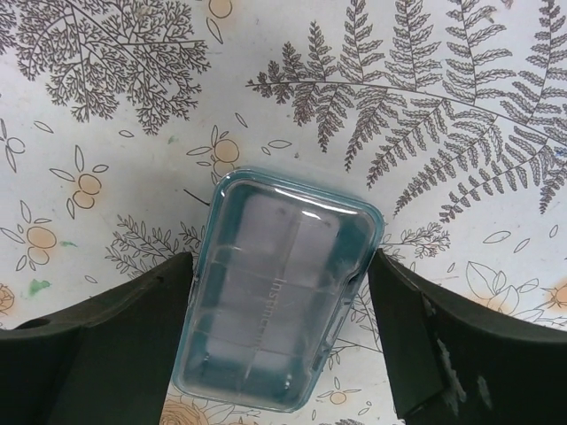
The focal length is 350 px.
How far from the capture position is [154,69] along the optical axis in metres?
0.131

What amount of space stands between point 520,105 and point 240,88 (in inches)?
4.41

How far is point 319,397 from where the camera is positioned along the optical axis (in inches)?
7.65

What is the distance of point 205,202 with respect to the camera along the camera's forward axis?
0.151 meters

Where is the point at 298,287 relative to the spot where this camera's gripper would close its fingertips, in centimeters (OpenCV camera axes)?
(0.8, 1.2, 0.6)

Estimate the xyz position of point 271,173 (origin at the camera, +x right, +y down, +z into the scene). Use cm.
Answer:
(-0.5, -1.8, 14.7)

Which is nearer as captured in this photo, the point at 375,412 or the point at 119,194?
the point at 119,194

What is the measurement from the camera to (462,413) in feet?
0.240

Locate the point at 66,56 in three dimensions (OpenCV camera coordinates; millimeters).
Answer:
(-82, -60, 129)

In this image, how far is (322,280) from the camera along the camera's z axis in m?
0.154

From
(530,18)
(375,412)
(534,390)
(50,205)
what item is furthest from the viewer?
(375,412)

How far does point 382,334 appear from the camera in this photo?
0.128m

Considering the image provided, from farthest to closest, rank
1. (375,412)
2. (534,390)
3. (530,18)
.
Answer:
1. (375,412)
2. (530,18)
3. (534,390)

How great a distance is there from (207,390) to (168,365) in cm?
6.8

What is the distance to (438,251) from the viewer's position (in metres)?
0.162

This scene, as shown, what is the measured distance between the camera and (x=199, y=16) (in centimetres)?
12.5

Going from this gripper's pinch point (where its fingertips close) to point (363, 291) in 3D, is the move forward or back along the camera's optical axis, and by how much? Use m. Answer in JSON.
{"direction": "forward", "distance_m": 0.020}

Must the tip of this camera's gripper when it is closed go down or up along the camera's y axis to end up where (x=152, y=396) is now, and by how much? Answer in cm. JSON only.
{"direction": "down", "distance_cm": 3.5}

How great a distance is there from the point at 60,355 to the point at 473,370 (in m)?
0.076

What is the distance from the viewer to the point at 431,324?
0.086 meters

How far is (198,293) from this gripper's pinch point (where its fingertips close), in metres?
0.040

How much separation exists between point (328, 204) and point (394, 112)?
4.5cm

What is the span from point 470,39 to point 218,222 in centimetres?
12.0

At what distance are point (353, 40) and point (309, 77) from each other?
0.021m

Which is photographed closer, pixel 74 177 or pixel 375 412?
pixel 74 177

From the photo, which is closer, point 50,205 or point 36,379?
point 36,379

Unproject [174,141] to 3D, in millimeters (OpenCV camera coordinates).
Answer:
(-45, -31, 141)
